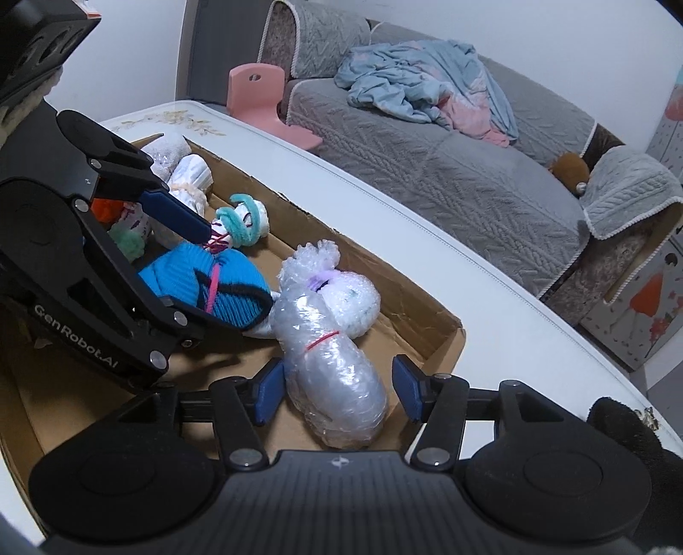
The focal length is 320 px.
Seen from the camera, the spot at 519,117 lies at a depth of 109 cm.
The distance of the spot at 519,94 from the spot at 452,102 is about 42 cm.
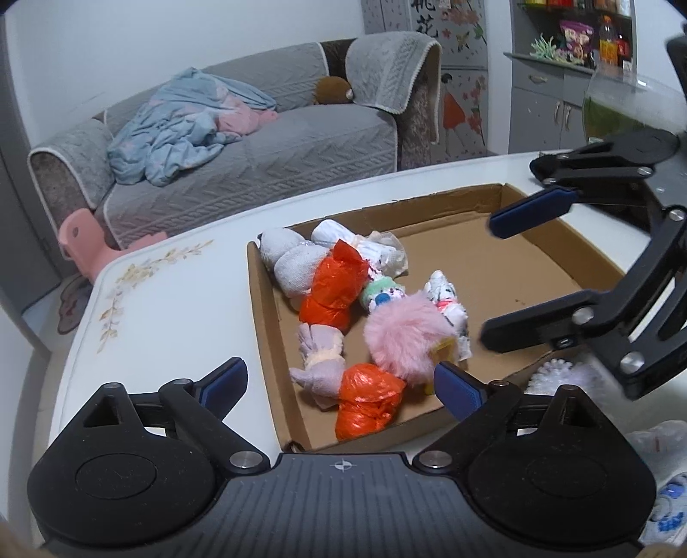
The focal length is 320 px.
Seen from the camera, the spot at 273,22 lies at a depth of 122 cm.
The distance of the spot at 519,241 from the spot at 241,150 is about 103 cm.
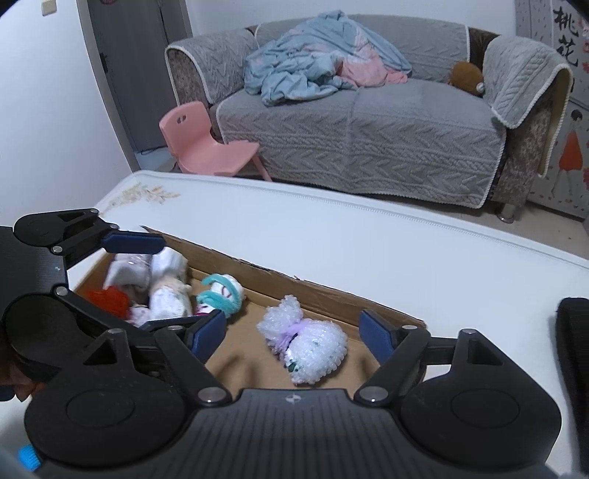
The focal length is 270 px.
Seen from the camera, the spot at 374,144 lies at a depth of 91 cm.
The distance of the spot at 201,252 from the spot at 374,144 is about 86 cm.
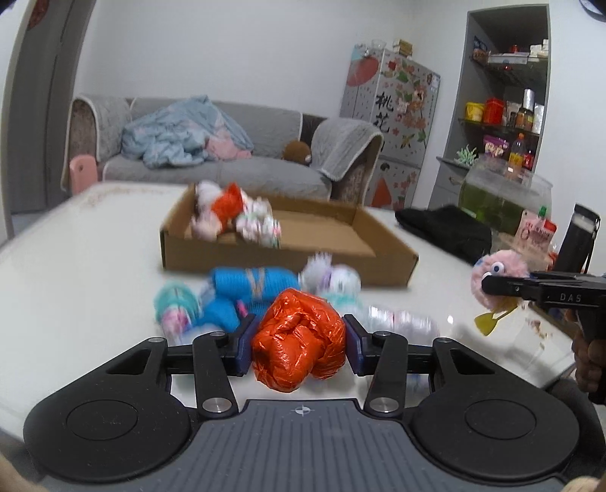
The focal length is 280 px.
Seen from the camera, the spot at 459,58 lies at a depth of 132 cm.
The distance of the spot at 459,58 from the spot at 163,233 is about 206 cm.
